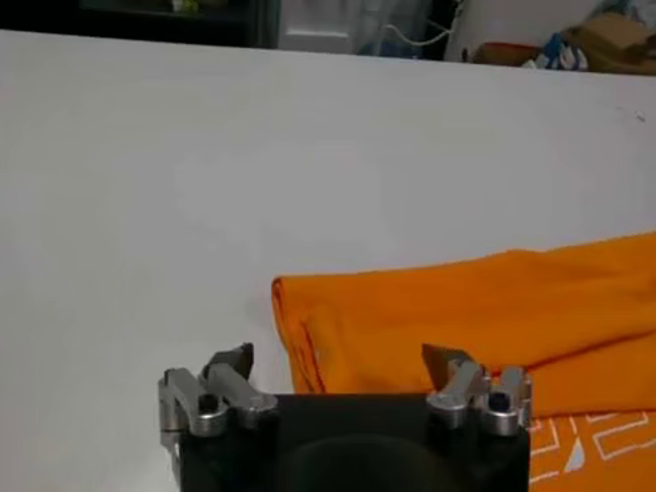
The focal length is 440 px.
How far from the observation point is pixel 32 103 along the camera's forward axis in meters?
0.39

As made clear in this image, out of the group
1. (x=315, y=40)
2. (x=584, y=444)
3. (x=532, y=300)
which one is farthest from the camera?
(x=315, y=40)

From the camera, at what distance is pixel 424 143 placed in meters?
0.46

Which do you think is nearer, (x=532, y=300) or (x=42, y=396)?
(x=42, y=396)

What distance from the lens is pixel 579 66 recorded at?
2051 mm

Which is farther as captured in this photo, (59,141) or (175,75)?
(175,75)

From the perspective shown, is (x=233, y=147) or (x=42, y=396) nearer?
(x=42, y=396)

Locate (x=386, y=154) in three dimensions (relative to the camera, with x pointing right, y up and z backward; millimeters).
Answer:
(57, 90, -434)

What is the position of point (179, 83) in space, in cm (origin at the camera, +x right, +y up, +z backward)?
(-15.8, 17.2, -46.1)

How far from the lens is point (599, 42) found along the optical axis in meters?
2.09

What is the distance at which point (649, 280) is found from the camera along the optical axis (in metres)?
0.34

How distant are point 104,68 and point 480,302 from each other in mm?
435

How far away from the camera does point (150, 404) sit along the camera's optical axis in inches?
8.90

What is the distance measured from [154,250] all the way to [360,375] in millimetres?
161

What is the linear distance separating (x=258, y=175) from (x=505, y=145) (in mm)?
287

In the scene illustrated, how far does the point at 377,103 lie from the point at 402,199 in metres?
0.17

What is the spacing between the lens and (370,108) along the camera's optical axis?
0.50 metres

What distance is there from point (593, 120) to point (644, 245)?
27.9 centimetres

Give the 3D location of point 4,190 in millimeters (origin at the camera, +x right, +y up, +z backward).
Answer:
(-236, 40, -311)

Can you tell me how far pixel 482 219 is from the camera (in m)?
0.39

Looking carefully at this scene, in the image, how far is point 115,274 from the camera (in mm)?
278

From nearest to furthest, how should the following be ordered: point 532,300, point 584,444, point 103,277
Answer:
point 584,444, point 103,277, point 532,300

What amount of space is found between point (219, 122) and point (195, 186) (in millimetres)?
102
